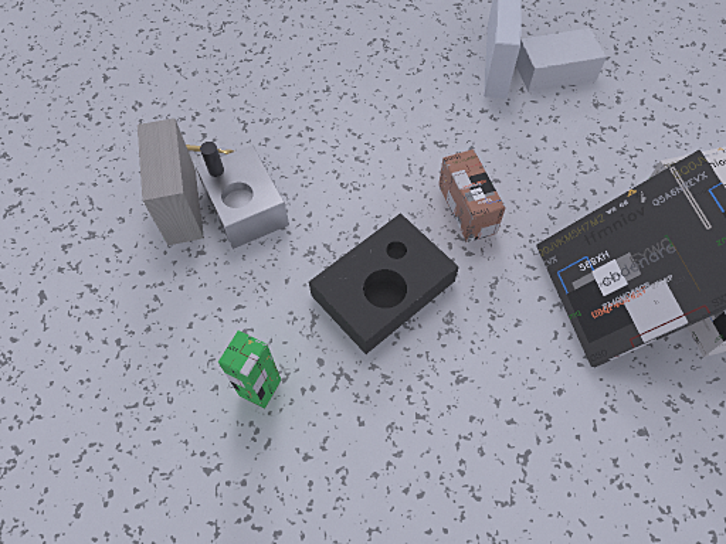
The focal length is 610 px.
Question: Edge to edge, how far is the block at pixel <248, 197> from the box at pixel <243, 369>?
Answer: 98 millimeters

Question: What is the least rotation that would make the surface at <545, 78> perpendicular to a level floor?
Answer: 0 deg

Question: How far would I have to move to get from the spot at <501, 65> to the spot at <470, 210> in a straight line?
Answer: 147 millimeters

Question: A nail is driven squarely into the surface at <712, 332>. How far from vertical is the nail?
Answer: 90 deg

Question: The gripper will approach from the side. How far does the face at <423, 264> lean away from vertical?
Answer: 90 deg

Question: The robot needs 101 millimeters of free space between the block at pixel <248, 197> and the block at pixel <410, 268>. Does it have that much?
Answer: no

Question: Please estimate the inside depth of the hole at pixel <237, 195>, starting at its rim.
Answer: 9 millimeters

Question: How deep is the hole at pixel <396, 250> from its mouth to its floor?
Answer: 9 millimeters

